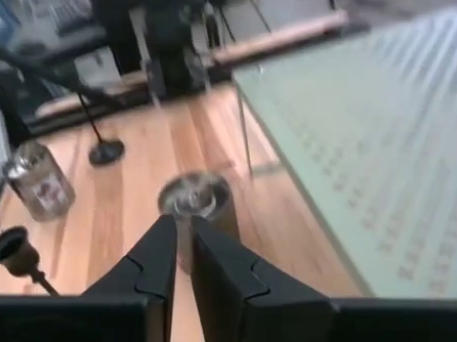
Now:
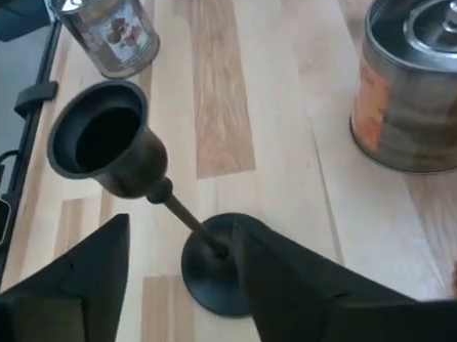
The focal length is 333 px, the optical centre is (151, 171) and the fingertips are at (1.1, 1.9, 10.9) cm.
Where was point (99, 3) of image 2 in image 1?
[33, 174]
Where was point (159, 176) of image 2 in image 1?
[33, 266]
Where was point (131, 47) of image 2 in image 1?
[53, 200]
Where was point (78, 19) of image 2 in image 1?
[18, 182]
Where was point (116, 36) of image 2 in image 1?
[43, 193]
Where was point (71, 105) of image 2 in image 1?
out of view
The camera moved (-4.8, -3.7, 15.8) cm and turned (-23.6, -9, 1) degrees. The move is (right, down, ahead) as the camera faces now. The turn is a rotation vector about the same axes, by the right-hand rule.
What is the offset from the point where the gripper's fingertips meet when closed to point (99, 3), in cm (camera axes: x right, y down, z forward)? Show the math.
Same point in image 1: (33, 174)
Lens distortion: small
With the camera's turn undone = (33, 174) rotated by (23.6, 9, -1) degrees = (81, 34)
Disparity in y = 34 - 3 = 31 px
Pixels from centre = 34 - 171 = -137 px
Depth = (focal length * move down - pixels from centre * move ahead) / disparity = (333 * (-3.7) - (-137) * 15.8) / 31 = (-1232.1 - (-2164.6)) / 31 = 932.5 / 31 = 30.1 cm
Right of the camera = (x - centre x) * depth / focal length = (99 - 151) * 30.1 / 333 = -4.7 cm
Down from the camera = (y - centre y) * depth / focal length = (3 - 171) * 30.1 / 333 = -15.2 cm
From the fingertips = (right, down, depth) - fingertips = (-4.7, -15.2, 30.1) - (1.1, 1.9, 10.9) = (-5.8, -17.1, 19.2) cm
Between the fingers? no
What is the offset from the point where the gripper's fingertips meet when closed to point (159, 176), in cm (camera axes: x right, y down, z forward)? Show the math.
Same point in image 1: (33, 266)
Lens distortion: small
With the camera's turn undone = (33, 266) rotated by (23.6, 9, -1) degrees = (93, 126)
Disparity in x = 93 - 159 = -66 px
Pixels from centre = 93 - 151 = -58 px
Depth = (focal length * move right - pixels from centre * move ahead) / disparity = (333 * (-4.8) - (-58) * 15.8) / (-66) = (-1598.4 - (-916.4)) / (-66) = -682 / (-66) = 10.3 cm
Right of the camera = (x - centre x) * depth / focal length = (159 - 151) * 10.3 / 333 = 0.2 cm
Down from the camera = (y - centre y) * depth / focal length = (176 - 171) * 10.3 / 333 = 0.2 cm
From the fingertips = (right, down, depth) - fingertips = (0.2, 0.2, 10.3) - (1.1, 1.9, 10.9) = (-0.9, -1.7, -0.6) cm
Between the fingers? maybe
